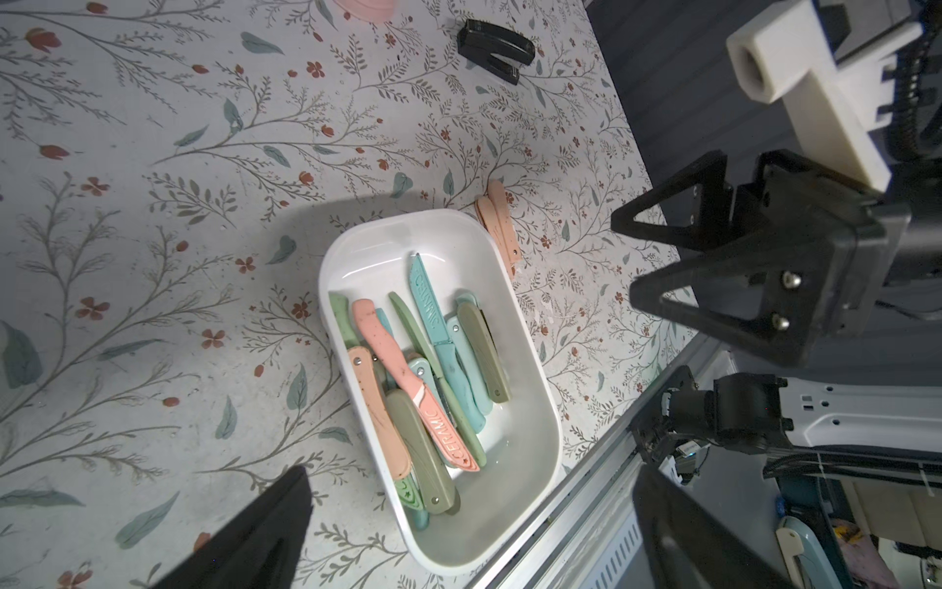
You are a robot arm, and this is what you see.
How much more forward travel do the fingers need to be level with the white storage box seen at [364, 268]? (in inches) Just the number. 8.4
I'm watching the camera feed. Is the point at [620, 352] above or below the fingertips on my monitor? above
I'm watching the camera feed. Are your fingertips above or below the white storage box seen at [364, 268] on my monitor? below
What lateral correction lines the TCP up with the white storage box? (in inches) left 3.7
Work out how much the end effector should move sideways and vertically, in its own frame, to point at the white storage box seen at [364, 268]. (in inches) left 3.7, down 1.1
